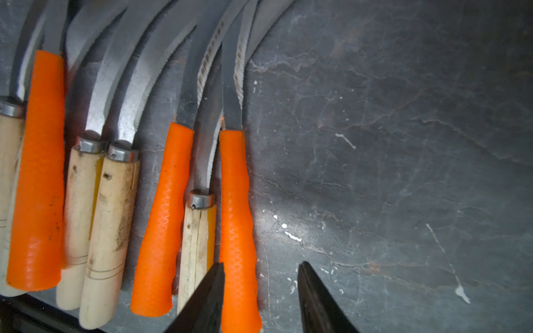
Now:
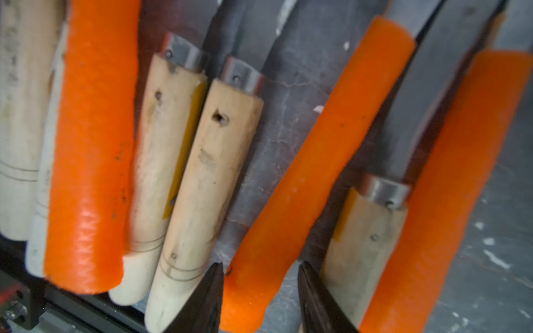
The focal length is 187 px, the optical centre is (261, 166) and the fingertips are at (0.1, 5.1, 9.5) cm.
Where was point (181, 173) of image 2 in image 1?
[94, 208]
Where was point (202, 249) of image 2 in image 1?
[110, 255]
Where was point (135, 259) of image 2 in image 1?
[71, 269]
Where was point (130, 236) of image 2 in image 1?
[65, 253]
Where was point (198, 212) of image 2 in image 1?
[102, 230]
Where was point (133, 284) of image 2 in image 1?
[72, 290]
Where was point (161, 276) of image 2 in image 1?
[86, 278]
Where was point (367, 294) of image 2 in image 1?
[193, 264]
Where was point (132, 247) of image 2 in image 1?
[68, 261]
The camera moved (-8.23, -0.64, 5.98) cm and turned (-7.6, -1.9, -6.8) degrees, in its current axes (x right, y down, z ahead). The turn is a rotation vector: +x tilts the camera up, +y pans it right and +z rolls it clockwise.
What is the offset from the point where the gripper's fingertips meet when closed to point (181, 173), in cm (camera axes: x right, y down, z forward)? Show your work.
Same point in image 1: (94, 208)
Lens distortion: small
Without the rotation = (94, 208) rotated by (7.6, 1.9, 6.8) degrees = (105, 163)
Parallax in x = 105 - 181 = -76 px
Pixels from centre = 105 - 261 = -156 px
Depth = (focal length · move right - pixels from centre · move ahead) / parallax = (187 · (-8.23) - (-156) · 5.98) / (-76) = (-1539.01 - (-932.88)) / (-76) = -606.13 / (-76) = 8.0 cm
Right of the camera = (x - centre x) · depth / focal length = (181 - 261) · 8.0 / 187 = -3.4 cm
Down from the camera = (y - centre y) · depth / focal length = (173 - 166) · 8.0 / 187 = 0.3 cm
Offset = (right, down, depth) - fingertips = (-3.4, 0.3, 8.0) - (0.1, 5.1, 9.5) = (-3.5, -4.8, -1.5) cm
Between the fingers? no
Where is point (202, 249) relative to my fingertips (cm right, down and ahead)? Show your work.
Same point in image 1: (110, 255)
Lens distortion: small
Without the rotation = (110, 255) rotated by (7.6, 1.9, 6.8) degrees = (119, 208)
Parallax in x = 119 - 202 = -83 px
Pixels from centre = 119 - 261 = -142 px
Depth = (focal length · move right - pixels from centre · move ahead) / parallax = (187 · (-8.23) - (-142) · 5.98) / (-83) = (-1539.01 - (-849.16)) / (-83) = -689.85 / (-83) = 8.3 cm
Right of the camera ≈ -2.7 cm
Down from the camera ≈ 3.5 cm
Offset = (right, down, depth) - fingertips = (-2.7, 3.5, 8.3) - (0.1, 5.1, 9.5) = (-2.8, -1.6, -1.2) cm
Between the fingers? no
